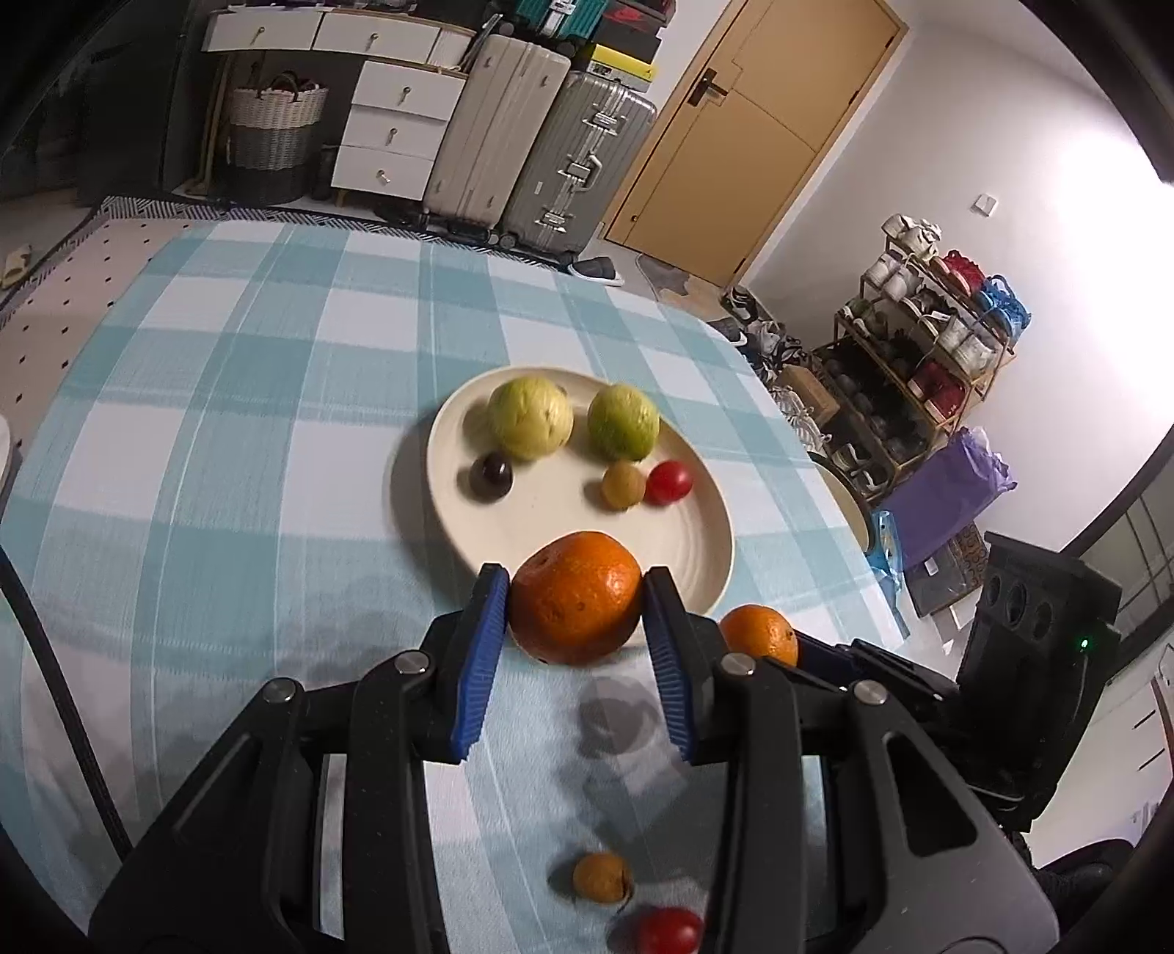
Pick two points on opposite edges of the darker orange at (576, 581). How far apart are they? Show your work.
Real size ~ 4.0 cm
Edges: (568, 665), (582, 531)
Apparent size = sqrt((582 - 568)**2 + (665 - 531)**2) = 135 px
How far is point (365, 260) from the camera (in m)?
0.397
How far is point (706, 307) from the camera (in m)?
2.377
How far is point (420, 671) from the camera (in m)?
0.074
